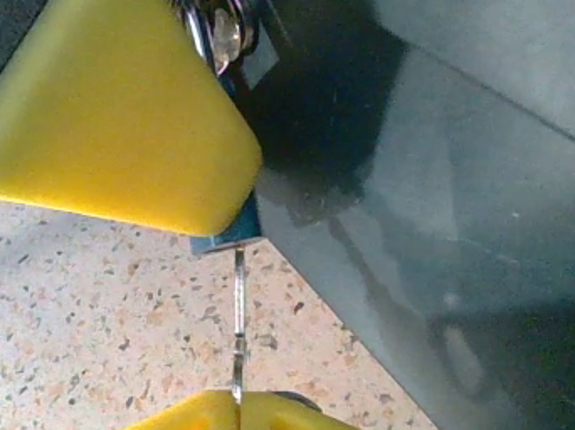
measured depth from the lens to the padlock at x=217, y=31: 11 centimetres
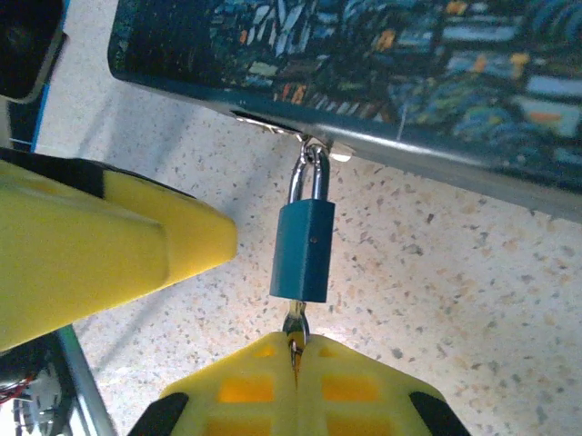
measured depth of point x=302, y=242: 8 centimetres
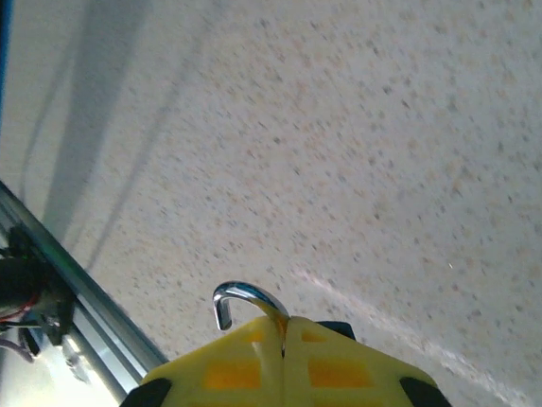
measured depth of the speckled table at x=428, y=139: 16 centimetres
